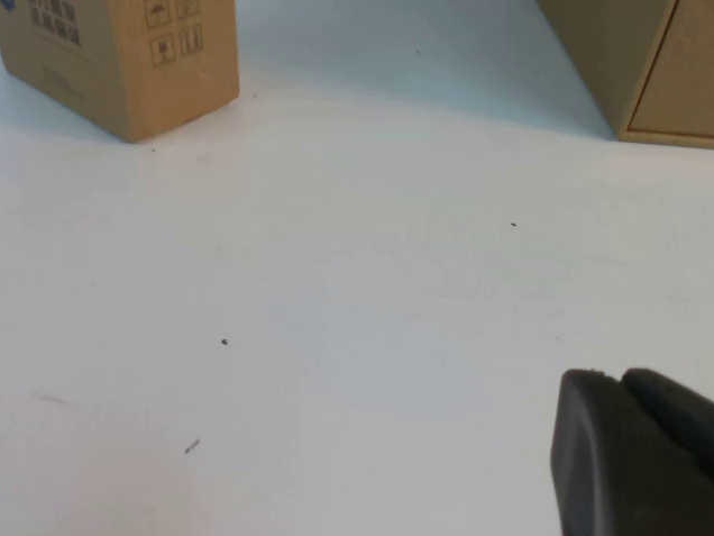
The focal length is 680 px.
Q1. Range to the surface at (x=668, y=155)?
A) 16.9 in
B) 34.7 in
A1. A) 16.9 in

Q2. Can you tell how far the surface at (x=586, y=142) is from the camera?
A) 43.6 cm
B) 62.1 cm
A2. A) 43.6 cm

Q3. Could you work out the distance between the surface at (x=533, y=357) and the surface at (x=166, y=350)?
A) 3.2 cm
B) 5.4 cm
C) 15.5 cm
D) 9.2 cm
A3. C) 15.5 cm

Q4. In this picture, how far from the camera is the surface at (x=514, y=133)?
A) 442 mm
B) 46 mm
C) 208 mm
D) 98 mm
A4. A) 442 mm

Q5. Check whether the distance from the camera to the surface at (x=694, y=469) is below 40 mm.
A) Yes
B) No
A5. B) No

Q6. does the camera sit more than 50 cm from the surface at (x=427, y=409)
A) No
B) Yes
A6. A) No

